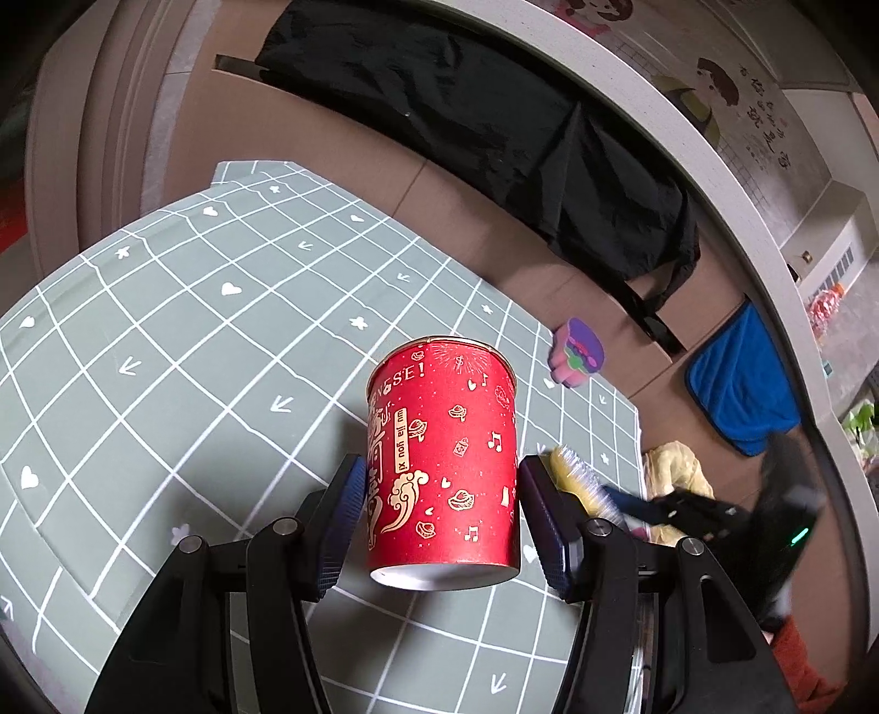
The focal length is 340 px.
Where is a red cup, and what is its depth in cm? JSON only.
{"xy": [440, 499], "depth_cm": 9.1}
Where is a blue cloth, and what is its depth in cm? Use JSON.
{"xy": [728, 385], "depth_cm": 39.1}
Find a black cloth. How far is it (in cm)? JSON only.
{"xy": [468, 100], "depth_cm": 27.8}
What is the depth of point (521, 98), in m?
0.264
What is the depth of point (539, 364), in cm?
37.1
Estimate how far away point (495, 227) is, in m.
0.383
